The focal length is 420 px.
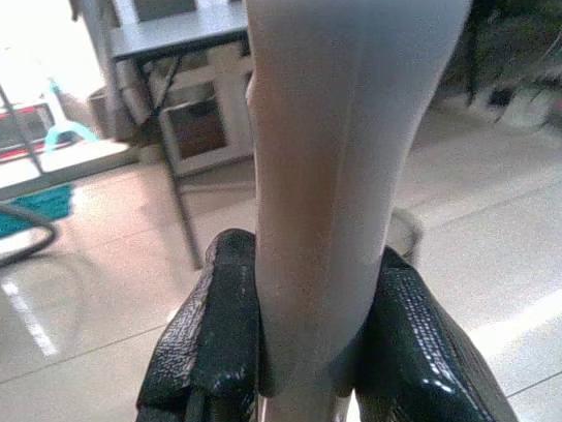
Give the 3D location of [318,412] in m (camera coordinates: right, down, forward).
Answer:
(0.007, 0.036, 0.076)

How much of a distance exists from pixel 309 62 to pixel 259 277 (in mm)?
32

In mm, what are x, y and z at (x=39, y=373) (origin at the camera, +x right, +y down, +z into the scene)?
(-559, 377, 952)

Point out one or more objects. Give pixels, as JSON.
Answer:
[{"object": "broom handle", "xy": [332, 173]}]

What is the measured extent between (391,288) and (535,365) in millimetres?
939

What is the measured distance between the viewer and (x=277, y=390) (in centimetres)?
7.3

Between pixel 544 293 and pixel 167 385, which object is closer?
pixel 167 385

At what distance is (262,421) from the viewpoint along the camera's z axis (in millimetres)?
81

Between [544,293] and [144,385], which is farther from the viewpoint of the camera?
[544,293]

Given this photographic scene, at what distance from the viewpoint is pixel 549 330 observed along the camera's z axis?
87.8cm

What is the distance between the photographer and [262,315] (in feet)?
0.22

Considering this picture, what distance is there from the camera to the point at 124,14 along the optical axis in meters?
1.33

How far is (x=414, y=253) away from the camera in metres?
0.86

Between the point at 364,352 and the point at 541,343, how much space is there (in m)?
0.97

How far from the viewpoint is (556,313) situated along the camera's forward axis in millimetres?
904

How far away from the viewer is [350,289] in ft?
0.20

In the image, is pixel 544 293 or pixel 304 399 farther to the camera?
pixel 544 293
